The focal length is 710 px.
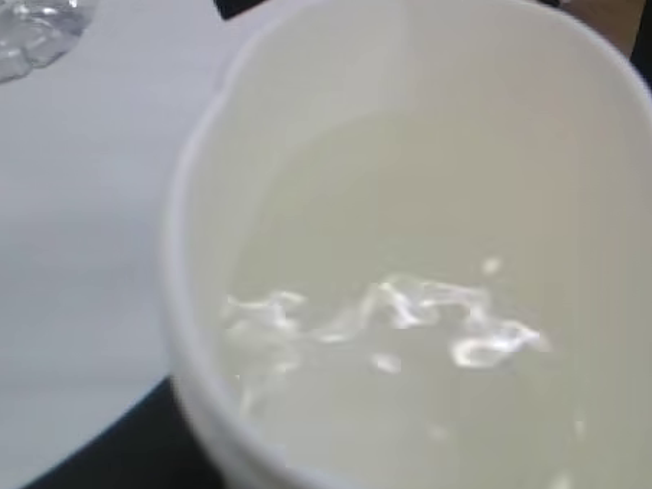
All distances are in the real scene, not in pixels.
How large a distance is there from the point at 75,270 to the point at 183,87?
0.128m

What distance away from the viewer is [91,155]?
334mm

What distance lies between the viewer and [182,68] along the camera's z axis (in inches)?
15.15

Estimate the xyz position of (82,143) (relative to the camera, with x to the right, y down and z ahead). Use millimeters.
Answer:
(-113, -48, 339)

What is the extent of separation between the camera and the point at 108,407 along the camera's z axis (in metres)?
0.247

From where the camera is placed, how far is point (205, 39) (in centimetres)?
40.6

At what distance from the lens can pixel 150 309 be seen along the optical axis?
27.6 centimetres

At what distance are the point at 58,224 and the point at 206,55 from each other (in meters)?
0.139

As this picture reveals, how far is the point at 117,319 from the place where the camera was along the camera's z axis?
0.273m

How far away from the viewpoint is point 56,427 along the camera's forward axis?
0.796 feet

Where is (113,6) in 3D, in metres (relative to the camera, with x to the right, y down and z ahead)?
(-0.126, -0.142, 0.426)

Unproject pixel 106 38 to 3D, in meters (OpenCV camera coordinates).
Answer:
(-0.123, -0.116, 0.402)

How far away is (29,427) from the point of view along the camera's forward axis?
0.243m

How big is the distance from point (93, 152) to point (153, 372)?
0.127 metres

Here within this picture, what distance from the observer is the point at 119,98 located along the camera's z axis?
36.5 cm
